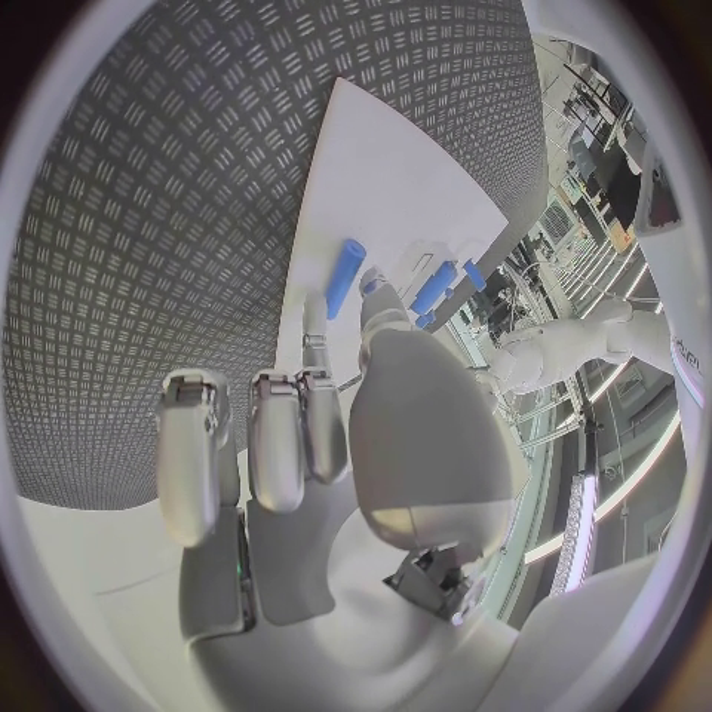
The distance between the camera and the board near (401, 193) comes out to 0.110 meters.
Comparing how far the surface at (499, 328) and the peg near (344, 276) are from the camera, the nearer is the peg near (344, 276).
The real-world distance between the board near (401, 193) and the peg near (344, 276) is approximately 0.058 meters.
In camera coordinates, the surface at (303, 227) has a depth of 0.094 meters.
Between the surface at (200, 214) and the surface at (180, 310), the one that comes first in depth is the surface at (200, 214).
